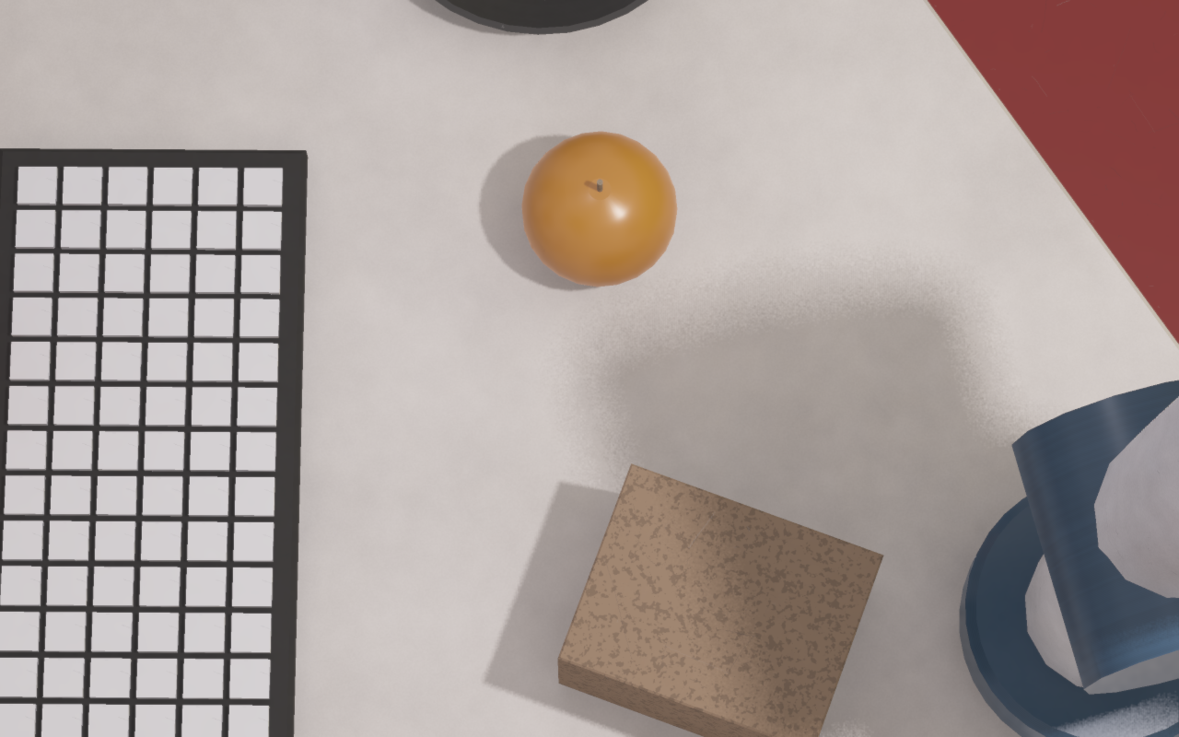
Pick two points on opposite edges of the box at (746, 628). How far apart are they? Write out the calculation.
True span: about 10.7 cm
Endpoints: (590, 572), (843, 664)
Span in pixels = sqrt((843 - 590)^2 + (664 - 572)^2) = 269 px
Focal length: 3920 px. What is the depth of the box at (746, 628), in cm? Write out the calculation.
Distance = focal length * true span / span in pixels = 3920 * 10.7 / 269 = 155.9 cm
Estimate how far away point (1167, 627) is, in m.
1.389
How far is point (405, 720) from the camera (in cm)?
161.2
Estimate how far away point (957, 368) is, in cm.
164.8
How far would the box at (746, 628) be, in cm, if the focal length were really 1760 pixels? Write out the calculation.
Distance = focal length * true span / span in pixels = 1760 * 10.7 / 269 = 70.0 cm
